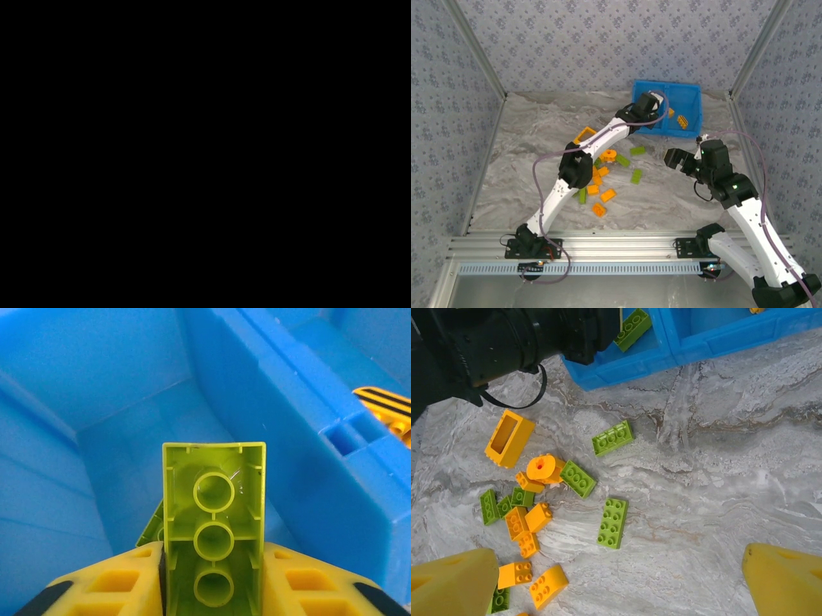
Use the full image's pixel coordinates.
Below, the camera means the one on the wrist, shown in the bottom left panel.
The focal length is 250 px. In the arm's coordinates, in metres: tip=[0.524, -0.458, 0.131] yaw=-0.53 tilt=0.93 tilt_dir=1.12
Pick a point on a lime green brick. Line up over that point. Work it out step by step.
Lime green brick: pixel (213, 500)
Where the gripper would land: (212, 557)
Gap right in the image: about 0.003 m
Gap up in the image: about 0.015 m
Image right, in the arm's axes = (cos(yaw), sin(yaw)) = (cos(-0.53), sin(-0.53)) = (0.863, -0.506)
Image up, in the arm's axes = (-sin(yaw), cos(yaw)) = (0.506, 0.863)
Move = gap right * image right + gap up * image up = 0.003 * (0.863, -0.506) + 0.015 * (0.506, 0.863) = (0.010, 0.011) m
New position = tip + move = (0.524, -0.458) + (0.010, 0.011) = (0.534, -0.447) m
Length of the move = sqrt(0.010^2 + 0.011^2) = 0.015 m
Lined up to begin with (within 0.02 m)? 0.015 < 0.02, so yes
